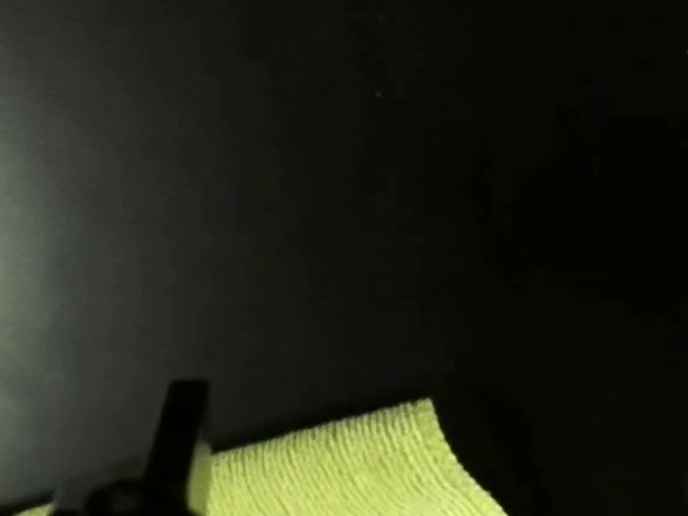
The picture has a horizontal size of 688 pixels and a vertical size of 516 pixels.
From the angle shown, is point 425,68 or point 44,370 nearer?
point 425,68

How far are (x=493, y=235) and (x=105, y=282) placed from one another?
3.74 inches

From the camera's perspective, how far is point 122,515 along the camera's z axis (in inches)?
4.28

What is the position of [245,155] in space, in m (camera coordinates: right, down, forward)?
(-0.023, -0.024, 0.208)

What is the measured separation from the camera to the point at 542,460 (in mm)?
217

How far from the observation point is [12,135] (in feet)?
0.700

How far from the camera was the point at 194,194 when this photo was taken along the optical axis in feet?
0.693

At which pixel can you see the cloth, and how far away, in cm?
(340, 503), 21.9 cm

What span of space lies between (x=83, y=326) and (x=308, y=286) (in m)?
0.060

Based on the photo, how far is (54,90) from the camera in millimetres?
209

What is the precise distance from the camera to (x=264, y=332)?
8.56 inches

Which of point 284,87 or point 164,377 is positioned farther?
point 164,377

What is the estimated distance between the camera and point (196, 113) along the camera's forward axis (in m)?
0.207

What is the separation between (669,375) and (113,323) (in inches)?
5.23

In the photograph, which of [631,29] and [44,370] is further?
[44,370]

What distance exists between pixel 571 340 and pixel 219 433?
0.090 metres

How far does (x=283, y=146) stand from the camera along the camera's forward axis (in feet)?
0.677

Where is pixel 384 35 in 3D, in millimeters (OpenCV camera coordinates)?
(8, -48, 197)
